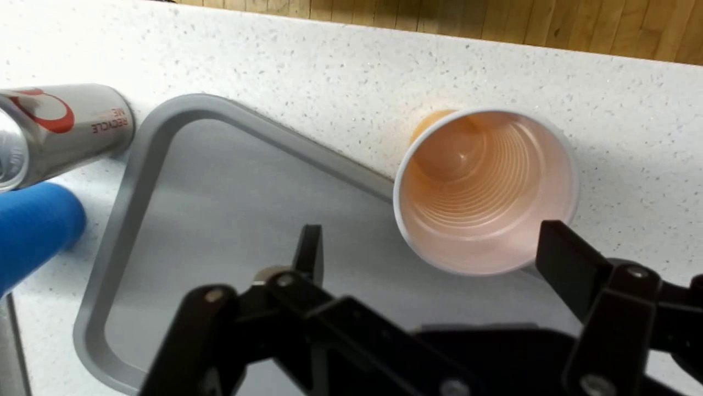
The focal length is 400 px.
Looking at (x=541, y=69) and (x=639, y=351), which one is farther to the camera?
(x=541, y=69)

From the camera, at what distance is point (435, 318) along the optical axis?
362 millimetres

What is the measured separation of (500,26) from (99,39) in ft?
3.29

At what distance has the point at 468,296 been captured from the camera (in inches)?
13.89

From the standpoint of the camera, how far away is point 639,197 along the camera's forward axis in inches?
12.57

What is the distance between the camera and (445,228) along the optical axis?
0.26 metres

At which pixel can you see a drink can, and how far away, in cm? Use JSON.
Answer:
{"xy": [72, 129], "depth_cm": 24.7}

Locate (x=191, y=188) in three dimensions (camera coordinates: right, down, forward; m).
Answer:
(-0.135, -0.004, 0.331)

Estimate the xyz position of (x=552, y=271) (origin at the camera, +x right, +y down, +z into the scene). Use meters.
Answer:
(0.074, 0.029, 0.150)

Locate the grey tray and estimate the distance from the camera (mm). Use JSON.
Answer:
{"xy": [230, 204], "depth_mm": 334}

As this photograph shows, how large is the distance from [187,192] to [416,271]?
0.670 ft

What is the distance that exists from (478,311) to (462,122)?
0.17 m

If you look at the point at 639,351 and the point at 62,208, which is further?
the point at 62,208

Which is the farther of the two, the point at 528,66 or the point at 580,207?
the point at 580,207

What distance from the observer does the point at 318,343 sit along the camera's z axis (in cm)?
9.4

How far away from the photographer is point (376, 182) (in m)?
0.31

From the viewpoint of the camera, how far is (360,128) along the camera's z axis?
311 mm

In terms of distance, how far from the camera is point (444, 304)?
356mm

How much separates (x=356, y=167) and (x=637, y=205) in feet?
0.75
